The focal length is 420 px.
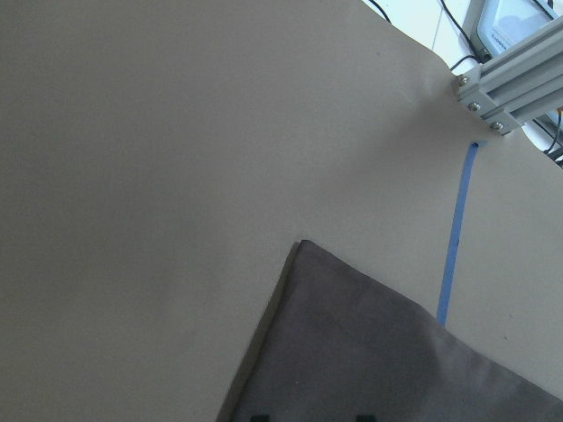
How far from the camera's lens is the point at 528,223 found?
0.399 metres

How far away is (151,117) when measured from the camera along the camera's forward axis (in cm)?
24.9

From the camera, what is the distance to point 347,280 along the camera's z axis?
11.16 inches

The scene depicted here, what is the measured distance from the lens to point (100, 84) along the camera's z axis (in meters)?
0.240

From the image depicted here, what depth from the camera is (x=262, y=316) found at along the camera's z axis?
0.819ft

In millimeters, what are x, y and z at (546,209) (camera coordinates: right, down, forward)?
(267, -1, 420)

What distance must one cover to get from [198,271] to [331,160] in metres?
0.129

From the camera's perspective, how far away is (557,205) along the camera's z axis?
16.97 inches

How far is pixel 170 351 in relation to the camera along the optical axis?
0.725 feet

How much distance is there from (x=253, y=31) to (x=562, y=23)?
23.0 centimetres

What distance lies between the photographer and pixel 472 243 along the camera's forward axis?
35.4cm

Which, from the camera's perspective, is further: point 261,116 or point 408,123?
point 408,123

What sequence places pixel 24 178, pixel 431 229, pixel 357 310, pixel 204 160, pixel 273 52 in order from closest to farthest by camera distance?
pixel 24 178, pixel 204 160, pixel 357 310, pixel 273 52, pixel 431 229

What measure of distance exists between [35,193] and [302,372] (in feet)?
0.580

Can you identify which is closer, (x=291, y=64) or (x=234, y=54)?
(x=234, y=54)

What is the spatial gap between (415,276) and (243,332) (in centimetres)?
14.5

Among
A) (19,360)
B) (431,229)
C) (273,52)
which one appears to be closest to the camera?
(19,360)

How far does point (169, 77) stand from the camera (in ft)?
0.857

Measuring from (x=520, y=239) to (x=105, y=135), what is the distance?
1.182 ft

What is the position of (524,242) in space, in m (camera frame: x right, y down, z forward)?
(0.227, 0.029, 0.390)

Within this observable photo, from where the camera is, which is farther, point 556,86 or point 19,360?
point 556,86

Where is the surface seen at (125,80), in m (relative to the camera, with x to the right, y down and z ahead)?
(-0.091, -0.077, 0.248)
